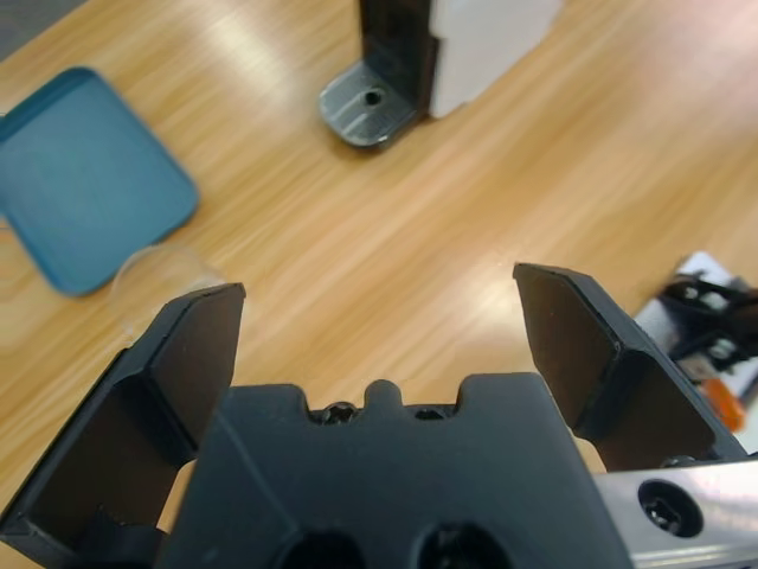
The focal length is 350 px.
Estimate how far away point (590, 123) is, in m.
0.373
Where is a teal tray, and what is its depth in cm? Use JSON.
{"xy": [83, 206], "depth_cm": 35.0}
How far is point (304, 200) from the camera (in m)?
0.355
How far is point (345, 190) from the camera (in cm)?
35.7
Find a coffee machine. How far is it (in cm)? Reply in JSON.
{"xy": [485, 42], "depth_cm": 31.0}
